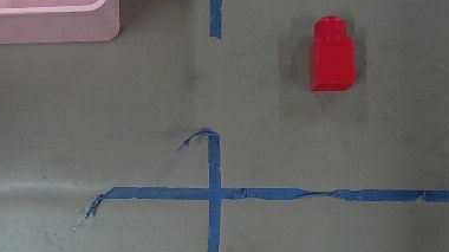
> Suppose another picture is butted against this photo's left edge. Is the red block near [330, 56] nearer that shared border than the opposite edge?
no
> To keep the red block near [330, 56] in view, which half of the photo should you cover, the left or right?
left
